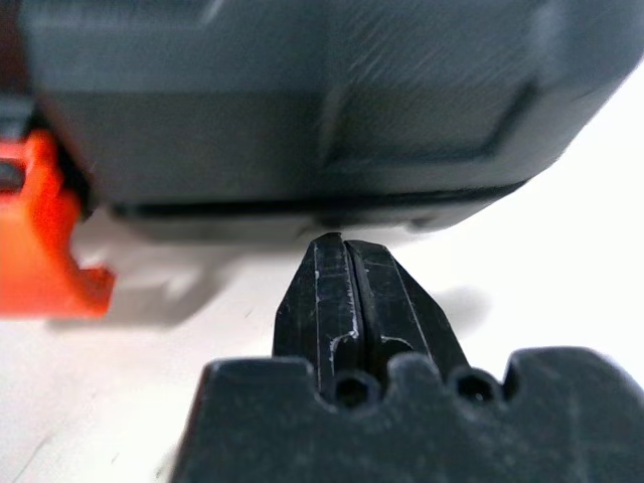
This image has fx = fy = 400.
The estimated depth of the latch at x=40, y=242 from the camera is 6.2 centimetres.
Between the spot at x=303, y=332 and the spot at x=52, y=353, the lens is nearest to the spot at x=303, y=332.
The spot at x=325, y=334 lies at roughly 6.2 centimetres from the camera.
